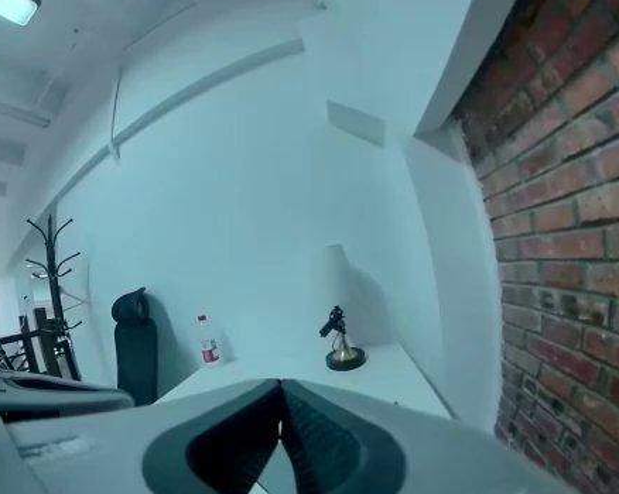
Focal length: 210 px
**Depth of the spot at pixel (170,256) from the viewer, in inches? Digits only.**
35.7

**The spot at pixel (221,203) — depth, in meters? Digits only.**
0.880

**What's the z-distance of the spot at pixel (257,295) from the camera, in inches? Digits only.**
32.2

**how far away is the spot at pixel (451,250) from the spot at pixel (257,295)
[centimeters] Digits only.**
69.3

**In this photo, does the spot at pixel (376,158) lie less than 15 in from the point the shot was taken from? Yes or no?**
No

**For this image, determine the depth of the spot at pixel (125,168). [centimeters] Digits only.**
103.1

